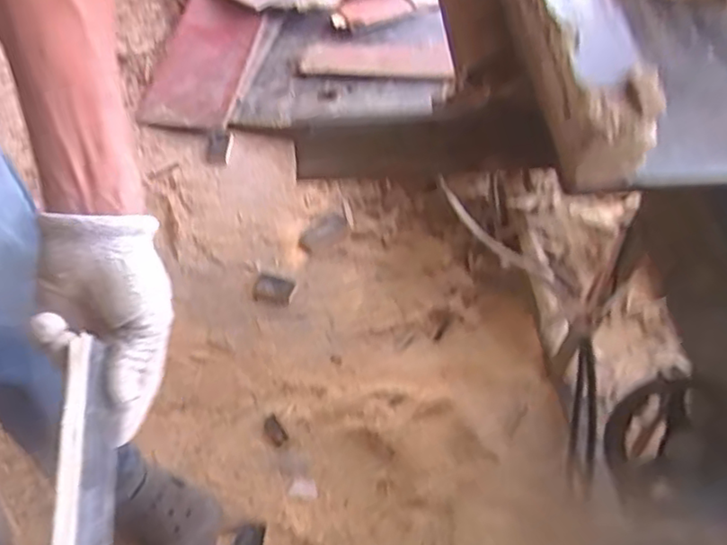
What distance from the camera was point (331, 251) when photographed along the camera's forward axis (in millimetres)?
1427

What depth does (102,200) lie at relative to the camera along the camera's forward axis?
1.422 ft

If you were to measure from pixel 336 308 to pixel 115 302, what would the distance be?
92.9 cm

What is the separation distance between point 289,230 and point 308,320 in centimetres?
25.7

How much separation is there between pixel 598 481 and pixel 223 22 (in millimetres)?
1535

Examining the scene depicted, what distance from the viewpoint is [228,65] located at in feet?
5.760

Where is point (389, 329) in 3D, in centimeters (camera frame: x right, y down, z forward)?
(5.3, 11.6, 131.3)

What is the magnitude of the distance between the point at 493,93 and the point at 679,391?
0.334 metres

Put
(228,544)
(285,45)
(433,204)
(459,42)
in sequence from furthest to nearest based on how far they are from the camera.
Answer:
1. (285,45)
2. (433,204)
3. (228,544)
4. (459,42)

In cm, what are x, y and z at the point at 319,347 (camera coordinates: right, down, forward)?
(-8.8, 15.2, 128.9)

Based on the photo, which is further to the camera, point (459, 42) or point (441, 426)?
point (441, 426)

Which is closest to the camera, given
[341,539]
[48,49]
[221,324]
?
[48,49]

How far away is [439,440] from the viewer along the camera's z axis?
1074mm

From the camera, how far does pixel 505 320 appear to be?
1.240 meters

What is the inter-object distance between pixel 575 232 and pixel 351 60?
807 mm

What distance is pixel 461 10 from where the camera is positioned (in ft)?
2.483

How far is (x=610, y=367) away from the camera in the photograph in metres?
1.104

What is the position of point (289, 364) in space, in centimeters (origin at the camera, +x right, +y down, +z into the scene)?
(-14.5, 18.1, 126.7)

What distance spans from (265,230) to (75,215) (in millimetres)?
1052

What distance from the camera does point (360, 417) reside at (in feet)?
3.819

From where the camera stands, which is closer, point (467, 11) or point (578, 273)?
point (467, 11)

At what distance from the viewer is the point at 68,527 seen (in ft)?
1.218
